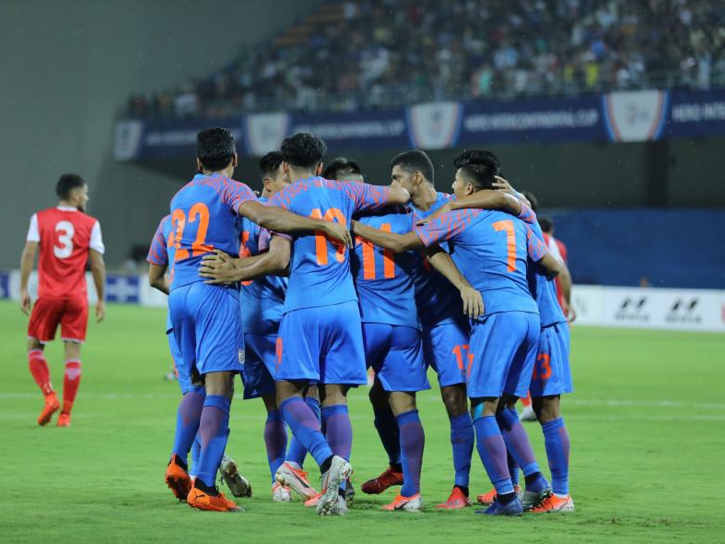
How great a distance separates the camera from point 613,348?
4418 centimetres

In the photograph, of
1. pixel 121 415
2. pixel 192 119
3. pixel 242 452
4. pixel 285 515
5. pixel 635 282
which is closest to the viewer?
pixel 285 515

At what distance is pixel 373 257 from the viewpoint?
14.7 meters

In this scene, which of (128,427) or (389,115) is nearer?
(128,427)

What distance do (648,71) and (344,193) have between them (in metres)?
48.9

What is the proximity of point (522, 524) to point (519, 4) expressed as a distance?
61.7 metres

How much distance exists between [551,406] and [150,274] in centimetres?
277

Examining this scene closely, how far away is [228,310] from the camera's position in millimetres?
14173

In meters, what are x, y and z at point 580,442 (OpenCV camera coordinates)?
(1.86, 1.45, 20.90)

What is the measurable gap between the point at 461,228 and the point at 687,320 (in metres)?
40.5

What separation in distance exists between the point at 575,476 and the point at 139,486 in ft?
10.8

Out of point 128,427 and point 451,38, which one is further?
point 451,38

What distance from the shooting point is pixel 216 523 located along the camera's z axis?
42.5 feet

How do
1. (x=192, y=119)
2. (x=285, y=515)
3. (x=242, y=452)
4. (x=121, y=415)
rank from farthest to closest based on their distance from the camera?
(x=192, y=119) > (x=121, y=415) > (x=242, y=452) > (x=285, y=515)

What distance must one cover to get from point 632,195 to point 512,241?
57017 mm

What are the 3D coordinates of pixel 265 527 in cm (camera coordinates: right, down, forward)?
(-50, 132, 1274)

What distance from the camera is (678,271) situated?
208ft

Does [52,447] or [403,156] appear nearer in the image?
[403,156]

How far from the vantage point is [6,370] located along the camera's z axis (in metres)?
33.2

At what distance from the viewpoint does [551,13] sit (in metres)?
71.9

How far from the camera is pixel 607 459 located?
18.8m

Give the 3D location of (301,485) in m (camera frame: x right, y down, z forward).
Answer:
(-0.35, 1.24, 14.25)

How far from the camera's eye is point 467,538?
12257mm
